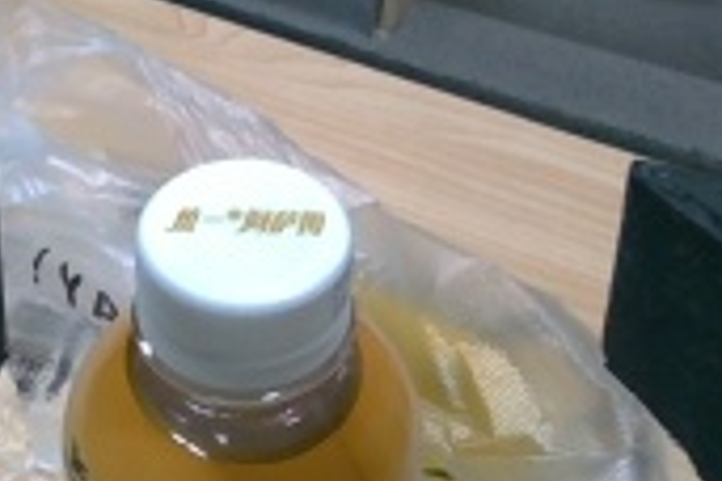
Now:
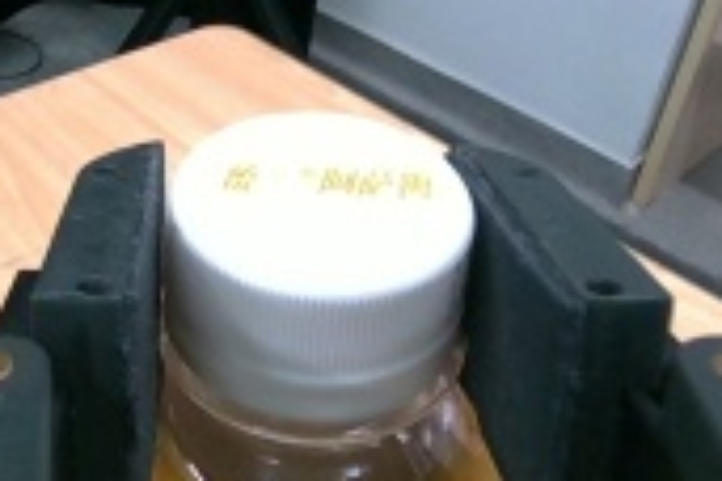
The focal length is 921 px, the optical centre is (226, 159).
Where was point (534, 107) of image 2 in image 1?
out of view
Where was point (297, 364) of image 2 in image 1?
moved
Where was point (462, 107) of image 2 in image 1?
out of view
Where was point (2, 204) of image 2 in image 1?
out of view
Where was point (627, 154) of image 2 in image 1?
out of view
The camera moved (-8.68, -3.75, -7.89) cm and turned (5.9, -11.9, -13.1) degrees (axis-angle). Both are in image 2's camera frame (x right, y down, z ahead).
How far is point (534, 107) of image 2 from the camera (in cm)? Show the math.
Match in image 1: out of view, so can't triangulate
Depth by eye: about 161.1 cm
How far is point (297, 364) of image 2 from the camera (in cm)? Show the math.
Match in image 1: it moved, so can't triangulate
Depth by eye: about 7.8 cm
